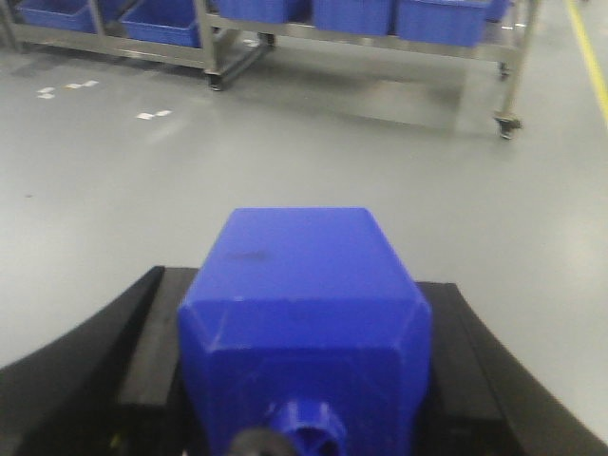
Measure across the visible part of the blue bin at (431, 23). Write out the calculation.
Real size ≈ 32.5 cm
Endpoints: (396, 23), (484, 23)
Apparent size = 484 − 396 = 88 px
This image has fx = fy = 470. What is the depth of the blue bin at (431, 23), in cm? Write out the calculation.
Depth = focal length × real size ÷ apparent size = 470 × 32.5 ÷ 88 = 173.6 cm
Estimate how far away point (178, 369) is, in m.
0.091
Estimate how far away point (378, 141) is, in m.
2.055
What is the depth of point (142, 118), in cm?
223.6
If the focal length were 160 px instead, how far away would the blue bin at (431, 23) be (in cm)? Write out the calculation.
Depth = focal length × real size ÷ apparent size = 160 × 32.5 ÷ 88 = 59.1 cm
